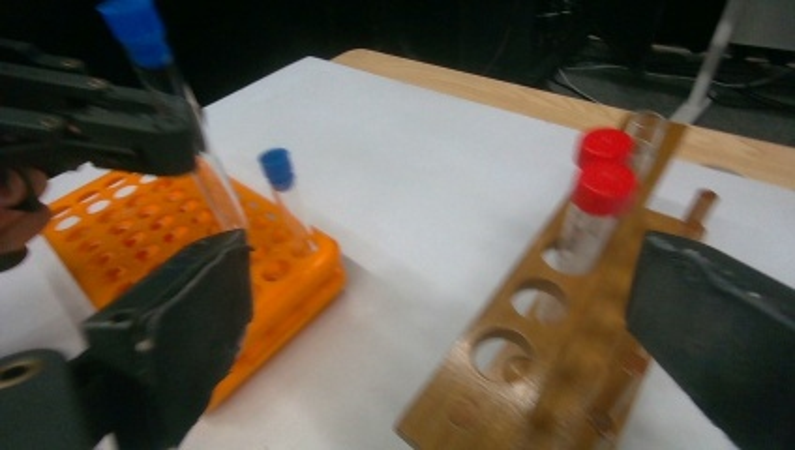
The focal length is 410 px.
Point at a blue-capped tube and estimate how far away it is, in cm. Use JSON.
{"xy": [139, 21], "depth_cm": 14.2}
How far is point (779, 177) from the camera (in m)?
0.347
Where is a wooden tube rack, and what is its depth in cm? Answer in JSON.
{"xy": [520, 407], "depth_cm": 13.7}
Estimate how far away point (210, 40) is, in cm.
106.4
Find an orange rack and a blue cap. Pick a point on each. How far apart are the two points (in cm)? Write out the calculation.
Orange rack: at (134, 216), depth ≈ 30.5 cm
Blue cap: at (274, 158), depth ≈ 21.4 cm
Offset across the image ≈ 13.7 cm
Depth offset = 30.5 − 21.4 = 9.1 cm
Total distance = √(offset across the image² + depth offset²) = √(13.7² + 9.1²) = 16.4 cm
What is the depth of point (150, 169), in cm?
16.6
